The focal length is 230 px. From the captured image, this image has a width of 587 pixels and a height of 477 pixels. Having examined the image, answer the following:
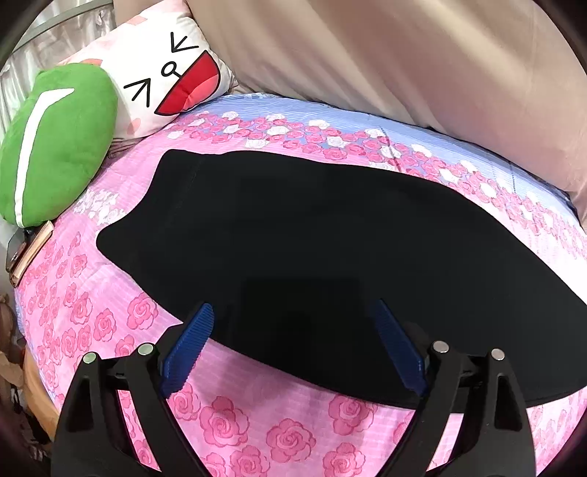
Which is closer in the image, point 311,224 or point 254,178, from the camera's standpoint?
point 311,224

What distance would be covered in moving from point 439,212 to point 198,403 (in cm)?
27.5

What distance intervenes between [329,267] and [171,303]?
133 millimetres

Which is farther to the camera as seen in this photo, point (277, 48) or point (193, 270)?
point (277, 48)

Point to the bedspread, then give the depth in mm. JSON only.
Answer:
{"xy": [228, 414], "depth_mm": 115}

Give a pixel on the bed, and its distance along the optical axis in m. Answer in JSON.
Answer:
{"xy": [110, 293], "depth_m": 0.167}

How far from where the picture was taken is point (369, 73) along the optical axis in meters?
0.307

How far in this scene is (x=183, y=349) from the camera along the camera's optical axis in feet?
0.253

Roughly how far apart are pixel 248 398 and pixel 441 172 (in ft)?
1.216

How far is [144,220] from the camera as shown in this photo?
204mm

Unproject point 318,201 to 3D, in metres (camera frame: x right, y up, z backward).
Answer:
(0.024, 0.036, -0.212)

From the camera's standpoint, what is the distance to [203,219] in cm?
20.2

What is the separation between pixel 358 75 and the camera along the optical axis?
12.62 inches

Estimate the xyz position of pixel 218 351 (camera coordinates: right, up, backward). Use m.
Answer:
(-0.055, -0.083, -0.144)

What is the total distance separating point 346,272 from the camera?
6.73 inches

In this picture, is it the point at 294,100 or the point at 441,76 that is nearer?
the point at 441,76

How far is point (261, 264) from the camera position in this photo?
17.6cm

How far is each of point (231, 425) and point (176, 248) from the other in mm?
153

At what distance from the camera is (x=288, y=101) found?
0.435 m
